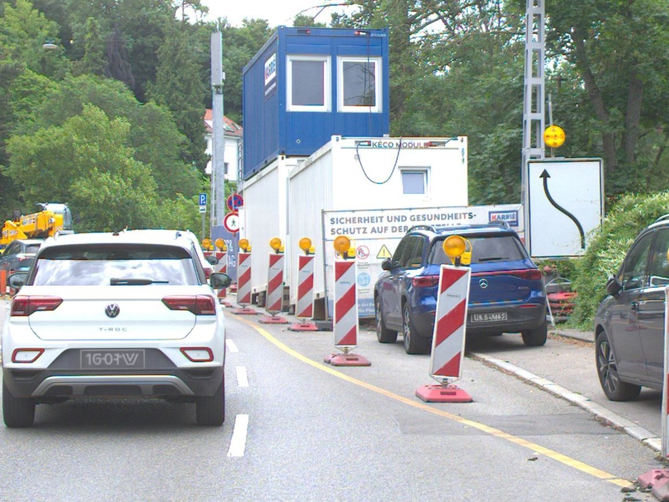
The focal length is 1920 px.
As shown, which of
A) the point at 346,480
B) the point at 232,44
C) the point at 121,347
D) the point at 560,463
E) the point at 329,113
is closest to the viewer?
the point at 346,480

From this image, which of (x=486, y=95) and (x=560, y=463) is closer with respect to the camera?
(x=560, y=463)

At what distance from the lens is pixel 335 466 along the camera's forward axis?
13079 mm

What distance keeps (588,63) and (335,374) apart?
22.8m

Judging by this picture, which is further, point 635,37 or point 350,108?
point 350,108

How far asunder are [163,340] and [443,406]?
3.74 metres

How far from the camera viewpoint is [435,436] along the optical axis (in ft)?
49.1

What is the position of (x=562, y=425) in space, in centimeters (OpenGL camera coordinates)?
(186, -141, -1564)

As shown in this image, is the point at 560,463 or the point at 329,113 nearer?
the point at 560,463

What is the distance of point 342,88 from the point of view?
4175 cm

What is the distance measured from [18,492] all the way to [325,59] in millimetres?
30713

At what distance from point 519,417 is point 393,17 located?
3120 centimetres

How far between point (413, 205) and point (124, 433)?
19.4 metres

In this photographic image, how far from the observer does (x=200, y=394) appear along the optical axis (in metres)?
14.6

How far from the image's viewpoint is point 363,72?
42.0 meters

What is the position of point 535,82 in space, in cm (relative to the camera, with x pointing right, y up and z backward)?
(401, 333, -3838)

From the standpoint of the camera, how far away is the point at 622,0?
124ft

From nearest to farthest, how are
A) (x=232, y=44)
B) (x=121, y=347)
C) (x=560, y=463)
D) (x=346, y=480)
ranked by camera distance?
(x=346, y=480)
(x=560, y=463)
(x=121, y=347)
(x=232, y=44)

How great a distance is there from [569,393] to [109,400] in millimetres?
5695

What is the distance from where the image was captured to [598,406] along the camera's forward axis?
17.1m

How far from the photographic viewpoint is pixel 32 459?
13247 millimetres

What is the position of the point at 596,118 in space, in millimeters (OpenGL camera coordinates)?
(5422, 2715, -39783)

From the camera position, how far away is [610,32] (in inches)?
1568
